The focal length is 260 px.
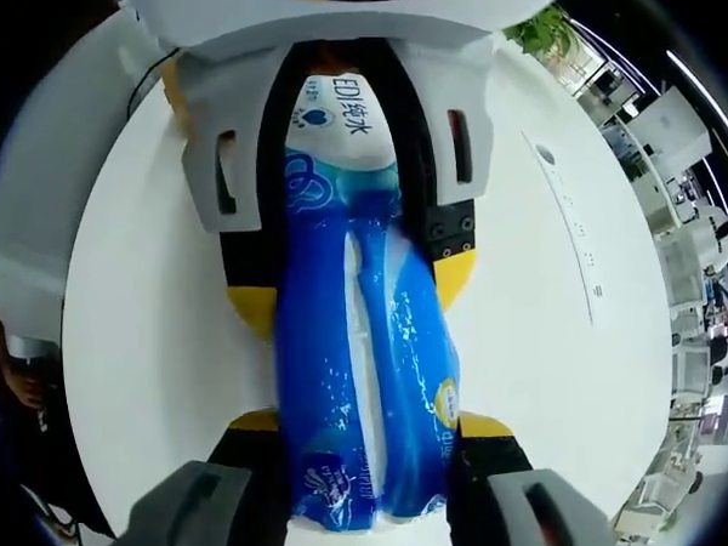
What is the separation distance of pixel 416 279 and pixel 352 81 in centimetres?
15.4

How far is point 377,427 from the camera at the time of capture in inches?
2.70

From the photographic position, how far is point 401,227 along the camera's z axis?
4.05 inches

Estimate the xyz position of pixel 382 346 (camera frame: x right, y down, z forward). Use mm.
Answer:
(6, 24, 81)

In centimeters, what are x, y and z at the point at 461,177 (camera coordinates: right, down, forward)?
(3.4, -3.4, 8.1)

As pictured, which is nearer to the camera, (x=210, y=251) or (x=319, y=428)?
(x=319, y=428)

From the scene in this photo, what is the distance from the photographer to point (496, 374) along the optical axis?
0.16m

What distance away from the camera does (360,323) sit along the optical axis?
8.4 cm

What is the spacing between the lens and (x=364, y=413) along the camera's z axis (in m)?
0.07

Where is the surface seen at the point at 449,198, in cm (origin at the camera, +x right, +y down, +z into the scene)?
(2.9, -2.6, 8.3)

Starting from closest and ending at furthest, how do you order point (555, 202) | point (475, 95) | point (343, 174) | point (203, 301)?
point (475, 95), point (343, 174), point (203, 301), point (555, 202)

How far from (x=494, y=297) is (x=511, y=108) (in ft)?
1.16

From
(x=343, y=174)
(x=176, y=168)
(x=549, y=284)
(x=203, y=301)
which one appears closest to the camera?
(x=343, y=174)

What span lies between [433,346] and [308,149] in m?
0.11

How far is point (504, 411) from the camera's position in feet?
0.51

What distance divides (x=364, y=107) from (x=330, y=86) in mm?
34

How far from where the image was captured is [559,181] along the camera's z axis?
269 mm

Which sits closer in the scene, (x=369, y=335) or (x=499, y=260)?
(x=369, y=335)

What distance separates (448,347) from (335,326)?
4.2 centimetres

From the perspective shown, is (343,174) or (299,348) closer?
(299,348)

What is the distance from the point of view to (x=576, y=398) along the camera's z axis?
0.17 m

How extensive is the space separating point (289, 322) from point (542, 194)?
312 millimetres

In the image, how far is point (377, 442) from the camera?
6.6 cm
